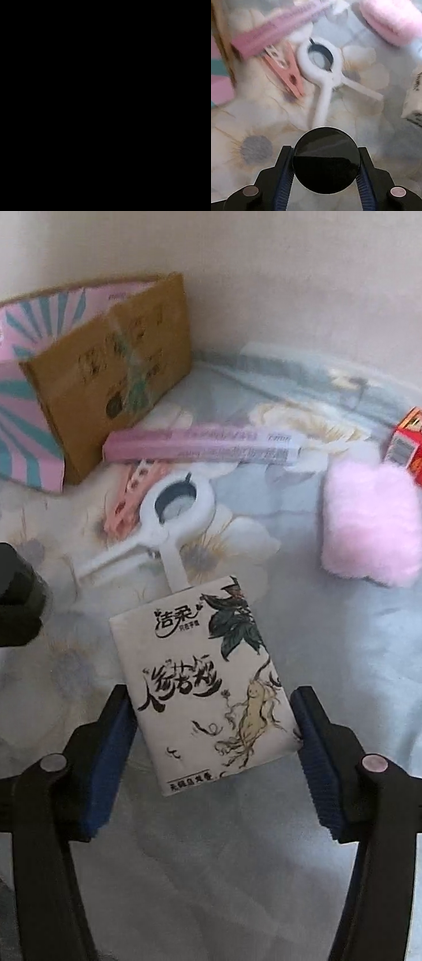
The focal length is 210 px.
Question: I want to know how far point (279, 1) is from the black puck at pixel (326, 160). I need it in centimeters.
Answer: 23

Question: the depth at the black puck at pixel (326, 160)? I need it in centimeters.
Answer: 11

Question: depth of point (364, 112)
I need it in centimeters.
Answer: 20

